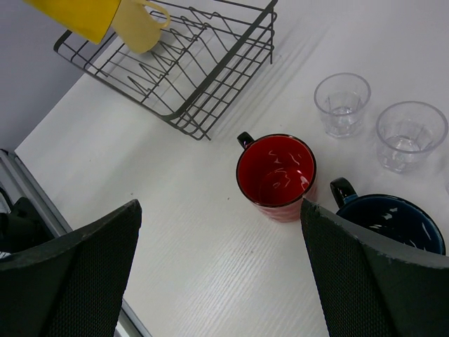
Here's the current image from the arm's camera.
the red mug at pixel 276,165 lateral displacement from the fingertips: right 73 millimetres
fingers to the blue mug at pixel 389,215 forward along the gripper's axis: 55 millimetres
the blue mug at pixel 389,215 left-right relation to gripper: right
